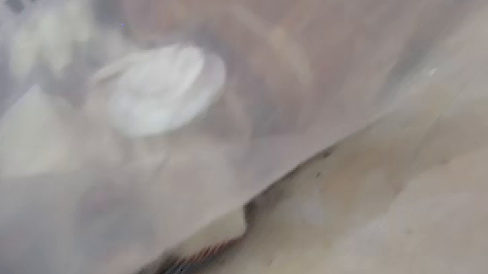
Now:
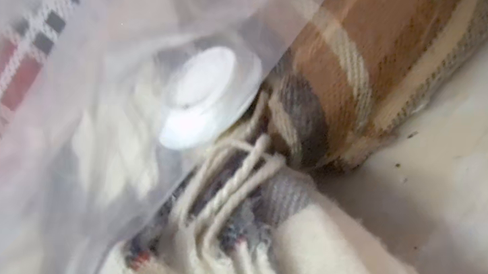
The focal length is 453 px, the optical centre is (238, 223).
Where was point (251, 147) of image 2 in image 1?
moved
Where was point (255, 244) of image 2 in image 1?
moved
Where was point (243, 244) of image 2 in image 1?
moved
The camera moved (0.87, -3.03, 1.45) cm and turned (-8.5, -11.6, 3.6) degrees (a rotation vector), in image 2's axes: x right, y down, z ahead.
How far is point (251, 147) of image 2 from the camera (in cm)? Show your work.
Same point in image 1: it moved, so can't triangulate
Depth ~ 15.6 cm
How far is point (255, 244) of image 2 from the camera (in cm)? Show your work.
Same point in image 1: it moved, so can't triangulate
Depth ~ 13.4 cm
